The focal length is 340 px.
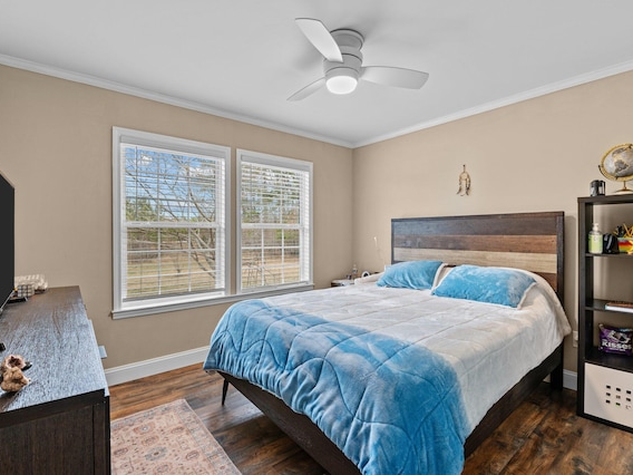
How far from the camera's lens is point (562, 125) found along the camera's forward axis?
9.74 feet

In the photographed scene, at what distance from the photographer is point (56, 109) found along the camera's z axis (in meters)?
2.70

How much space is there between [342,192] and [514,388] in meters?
3.27

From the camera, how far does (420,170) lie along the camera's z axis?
4067mm

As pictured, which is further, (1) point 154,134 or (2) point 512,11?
(1) point 154,134

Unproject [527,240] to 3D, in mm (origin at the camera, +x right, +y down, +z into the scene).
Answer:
(1915, 26, 3103)

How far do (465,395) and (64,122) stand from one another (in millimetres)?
3407

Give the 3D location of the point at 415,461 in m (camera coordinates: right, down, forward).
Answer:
(0.38, 0.86, 1.31)

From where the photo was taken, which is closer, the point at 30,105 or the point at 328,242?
the point at 30,105

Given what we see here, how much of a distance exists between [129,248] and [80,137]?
1004 millimetres

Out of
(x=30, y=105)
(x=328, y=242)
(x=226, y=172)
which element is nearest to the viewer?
(x=30, y=105)

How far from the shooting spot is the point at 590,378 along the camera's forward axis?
247cm

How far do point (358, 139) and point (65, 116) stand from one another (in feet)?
10.9

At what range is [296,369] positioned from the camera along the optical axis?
5.82 feet

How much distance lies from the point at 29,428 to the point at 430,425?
1324 millimetres

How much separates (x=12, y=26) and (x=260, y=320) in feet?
7.95

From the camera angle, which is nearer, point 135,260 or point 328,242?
point 135,260

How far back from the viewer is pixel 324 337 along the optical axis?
184 centimetres

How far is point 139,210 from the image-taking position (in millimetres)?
3142

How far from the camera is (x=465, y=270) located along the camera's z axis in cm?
309

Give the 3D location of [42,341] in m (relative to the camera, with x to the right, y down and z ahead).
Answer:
(-1.05, 0.40, 1.30)

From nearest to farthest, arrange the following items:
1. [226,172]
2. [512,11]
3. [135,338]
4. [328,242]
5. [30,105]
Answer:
1. [512,11]
2. [30,105]
3. [135,338]
4. [226,172]
5. [328,242]

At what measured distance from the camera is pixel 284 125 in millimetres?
4067
